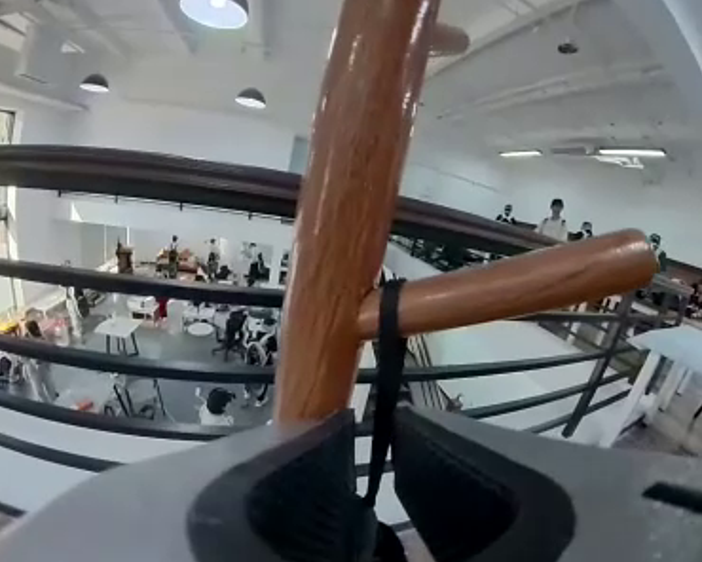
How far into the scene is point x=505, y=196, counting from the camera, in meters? 6.01 m.
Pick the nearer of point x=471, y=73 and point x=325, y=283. Pretty sure it's point x=325, y=283.
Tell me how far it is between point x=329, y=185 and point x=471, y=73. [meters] Approximately 5.50 m.
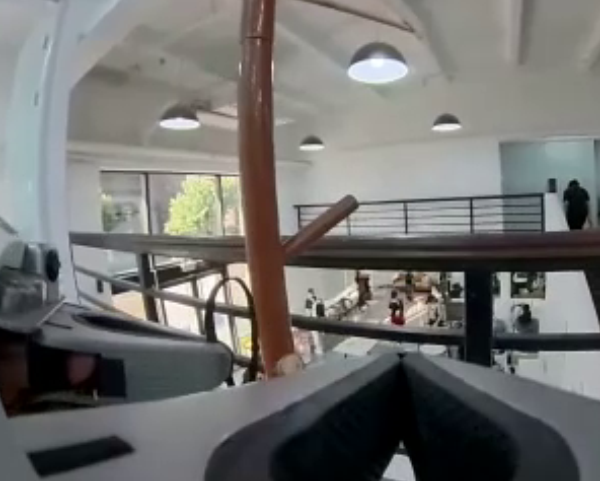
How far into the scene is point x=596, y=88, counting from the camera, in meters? 3.49 m.
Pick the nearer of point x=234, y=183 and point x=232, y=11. Pretty sure it's point x=232, y=11.
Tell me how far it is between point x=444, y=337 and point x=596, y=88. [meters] Approximately 6.57 m.
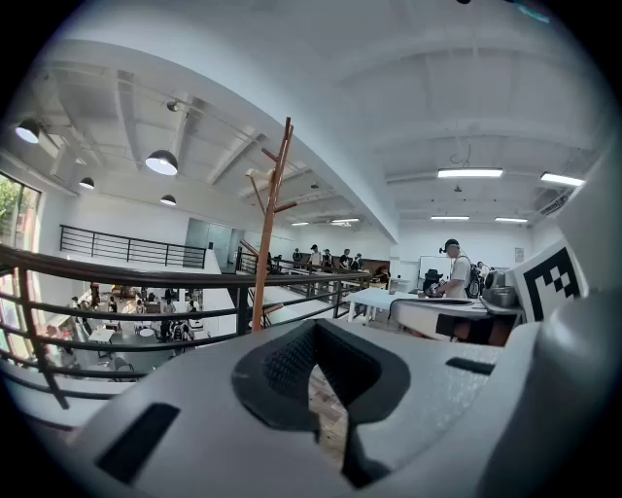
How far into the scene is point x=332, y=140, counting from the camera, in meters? 1.58 m.
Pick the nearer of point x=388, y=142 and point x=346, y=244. Pretty sure it's point x=388, y=142.
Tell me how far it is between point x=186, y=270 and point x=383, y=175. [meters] Approximately 7.17 m.
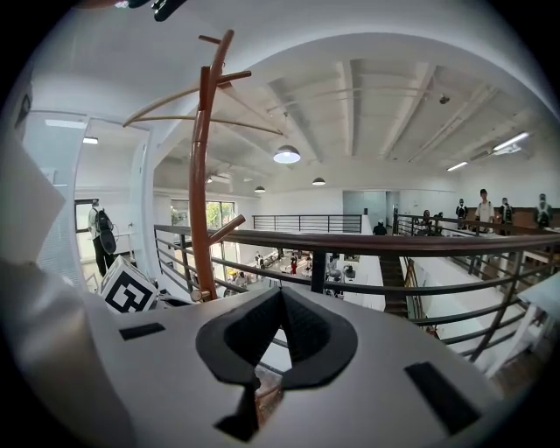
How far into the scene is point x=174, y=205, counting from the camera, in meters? 4.50 m.
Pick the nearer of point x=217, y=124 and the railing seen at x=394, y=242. Pretty sure it's the railing seen at x=394, y=242.
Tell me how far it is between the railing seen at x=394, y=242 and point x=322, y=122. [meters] Approximately 4.28 m.
